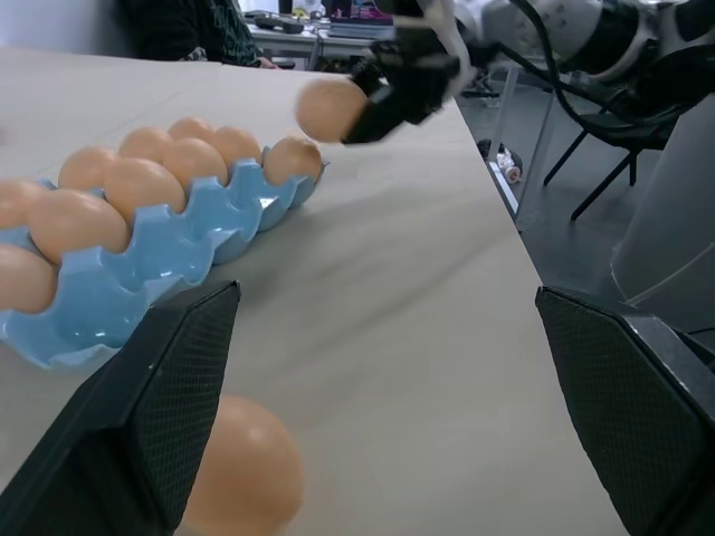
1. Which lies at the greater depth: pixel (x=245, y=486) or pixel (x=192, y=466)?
pixel (x=245, y=486)
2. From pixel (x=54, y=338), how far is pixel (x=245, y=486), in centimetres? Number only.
12.0
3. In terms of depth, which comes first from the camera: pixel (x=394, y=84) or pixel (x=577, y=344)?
pixel (x=577, y=344)
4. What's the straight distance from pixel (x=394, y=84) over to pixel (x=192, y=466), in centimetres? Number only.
28.3
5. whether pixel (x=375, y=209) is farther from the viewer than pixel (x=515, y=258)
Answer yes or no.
yes
